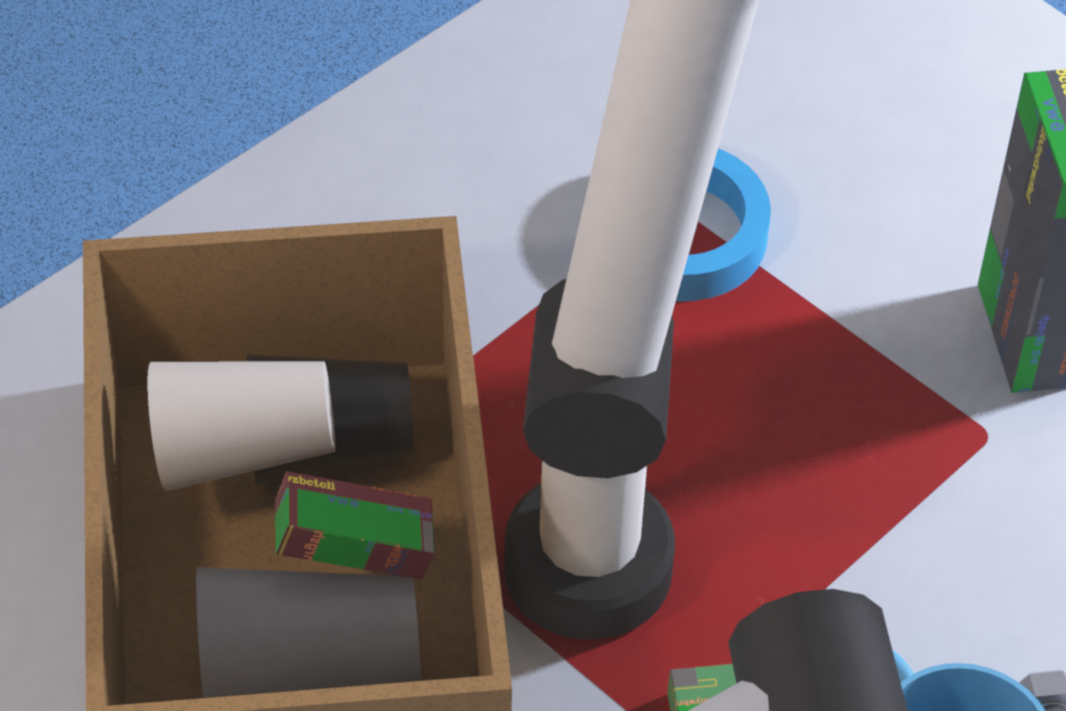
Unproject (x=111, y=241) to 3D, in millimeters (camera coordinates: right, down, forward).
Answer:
(-225, -61, 1494)

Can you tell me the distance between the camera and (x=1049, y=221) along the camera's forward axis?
4.874 ft

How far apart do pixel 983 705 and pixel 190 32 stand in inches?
62.85

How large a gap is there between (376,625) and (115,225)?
131.2cm

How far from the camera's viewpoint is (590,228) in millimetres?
1272

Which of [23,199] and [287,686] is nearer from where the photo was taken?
[287,686]

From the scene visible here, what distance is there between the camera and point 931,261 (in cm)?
165.5

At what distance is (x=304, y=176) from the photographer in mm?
1689

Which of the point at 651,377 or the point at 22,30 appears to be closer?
the point at 651,377

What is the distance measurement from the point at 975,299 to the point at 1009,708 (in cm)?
32.5

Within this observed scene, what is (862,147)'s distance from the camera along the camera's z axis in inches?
67.39

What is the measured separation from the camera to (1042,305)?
153.4 cm

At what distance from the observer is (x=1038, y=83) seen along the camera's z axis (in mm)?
1500

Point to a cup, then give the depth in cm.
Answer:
[303,630], 139.0 cm

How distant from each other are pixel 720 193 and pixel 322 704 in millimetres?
494

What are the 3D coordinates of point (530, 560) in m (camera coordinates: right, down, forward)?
(-0.002, 0.108, 1.473)

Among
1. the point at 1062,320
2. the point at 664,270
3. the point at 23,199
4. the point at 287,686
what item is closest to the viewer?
the point at 664,270

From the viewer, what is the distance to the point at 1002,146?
1714 millimetres
